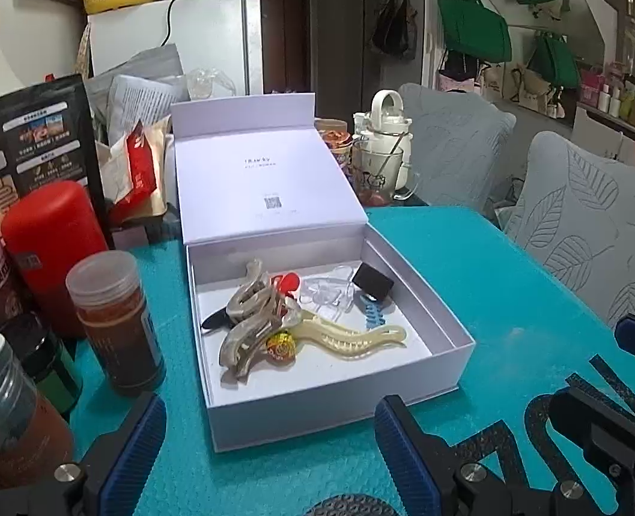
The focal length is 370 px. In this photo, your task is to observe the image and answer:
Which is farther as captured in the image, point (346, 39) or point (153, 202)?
point (346, 39)

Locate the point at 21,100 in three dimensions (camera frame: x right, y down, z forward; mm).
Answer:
(-319, -193, 287)

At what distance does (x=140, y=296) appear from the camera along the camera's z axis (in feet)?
0.825

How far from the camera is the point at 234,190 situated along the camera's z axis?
17.57 inches

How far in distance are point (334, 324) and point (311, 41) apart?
3812 millimetres

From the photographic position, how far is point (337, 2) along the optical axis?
2902 mm

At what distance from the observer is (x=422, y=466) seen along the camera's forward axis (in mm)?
76

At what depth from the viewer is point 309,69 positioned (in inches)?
141.10

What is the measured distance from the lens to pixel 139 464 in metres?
0.079

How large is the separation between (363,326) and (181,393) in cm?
19.0

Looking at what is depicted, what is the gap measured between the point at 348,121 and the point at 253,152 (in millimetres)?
3098

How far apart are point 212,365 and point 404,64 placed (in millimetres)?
2299

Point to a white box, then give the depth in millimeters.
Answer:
(298, 425), 254 millimeters

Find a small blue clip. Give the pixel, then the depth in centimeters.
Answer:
(373, 315), 37.3 centimeters

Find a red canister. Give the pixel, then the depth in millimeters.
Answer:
[57,249], 276 millimeters

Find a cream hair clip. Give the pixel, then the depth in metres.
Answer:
(352,342), 0.339 metres

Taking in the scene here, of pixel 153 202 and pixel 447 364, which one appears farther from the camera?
pixel 153 202

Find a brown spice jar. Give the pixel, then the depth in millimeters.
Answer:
[121, 327], 239 millimeters

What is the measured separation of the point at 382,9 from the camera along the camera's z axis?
2025mm

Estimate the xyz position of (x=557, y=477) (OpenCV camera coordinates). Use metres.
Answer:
(0.217, 0.175, 0.225)

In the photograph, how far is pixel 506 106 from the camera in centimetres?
206.3

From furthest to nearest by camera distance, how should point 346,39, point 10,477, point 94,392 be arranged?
point 346,39 → point 94,392 → point 10,477
